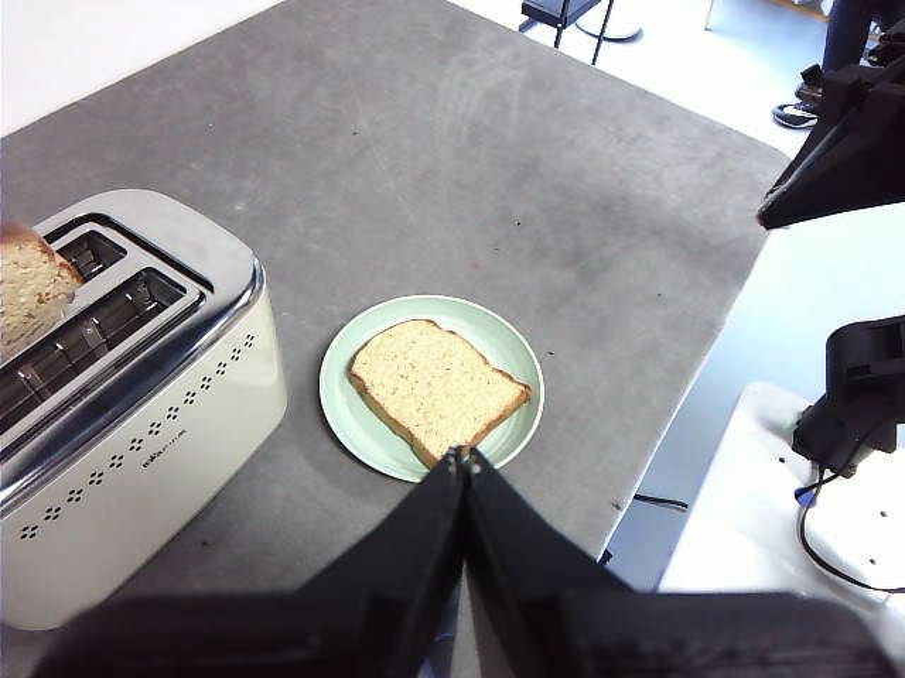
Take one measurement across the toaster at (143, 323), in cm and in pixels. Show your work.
True span: about 25.9 cm
Opposite edges: (143, 191), (143, 562)
Span in pixels = 562 - 191 = 371 px
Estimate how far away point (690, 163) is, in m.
0.86
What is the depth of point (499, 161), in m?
0.82
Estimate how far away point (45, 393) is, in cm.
36.7
